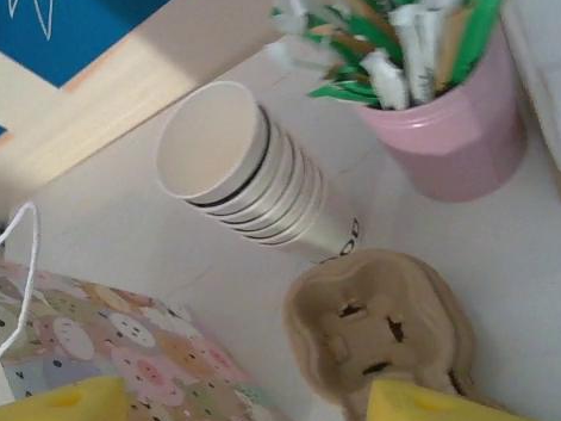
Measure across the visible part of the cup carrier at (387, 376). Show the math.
Actual span ≈ 10.6 cm
Opposite edges: (325, 399), (474, 346)
Span in the image = √((474 - 325)² + (399 - 346)²) = 158 px
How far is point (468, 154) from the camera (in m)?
0.340
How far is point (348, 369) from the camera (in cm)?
34.8
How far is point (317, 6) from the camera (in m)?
0.276
